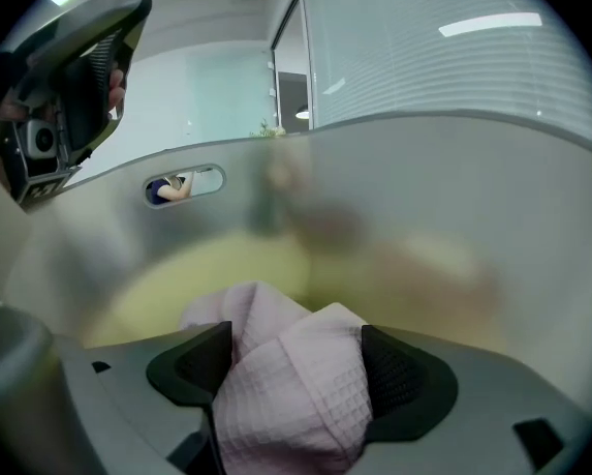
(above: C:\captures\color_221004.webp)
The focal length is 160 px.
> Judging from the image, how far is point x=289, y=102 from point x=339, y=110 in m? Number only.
1.81
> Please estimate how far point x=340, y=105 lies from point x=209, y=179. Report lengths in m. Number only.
1.55
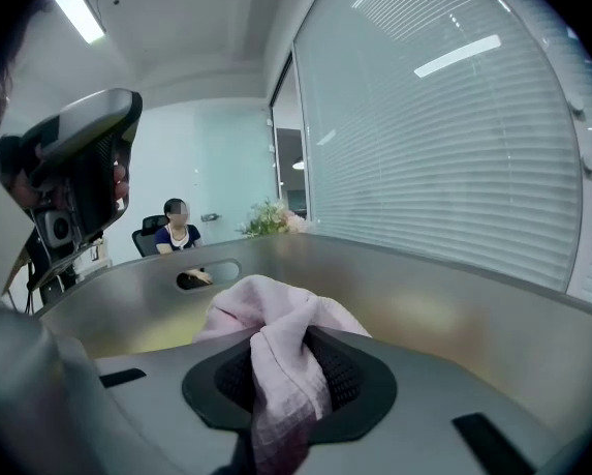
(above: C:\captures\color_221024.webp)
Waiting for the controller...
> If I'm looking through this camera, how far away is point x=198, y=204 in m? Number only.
1.65
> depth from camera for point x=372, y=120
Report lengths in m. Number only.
0.46
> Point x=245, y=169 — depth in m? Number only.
1.75
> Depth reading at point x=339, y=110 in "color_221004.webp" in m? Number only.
0.59
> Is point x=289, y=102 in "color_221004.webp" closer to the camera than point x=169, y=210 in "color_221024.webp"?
No.
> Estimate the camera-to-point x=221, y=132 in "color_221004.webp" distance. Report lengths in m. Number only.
1.43
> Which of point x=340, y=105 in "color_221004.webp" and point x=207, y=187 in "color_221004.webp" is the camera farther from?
point x=207, y=187 in "color_221004.webp"
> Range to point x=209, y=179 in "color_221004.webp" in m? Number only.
1.58
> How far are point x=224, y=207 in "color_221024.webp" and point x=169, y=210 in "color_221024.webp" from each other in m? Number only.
0.69
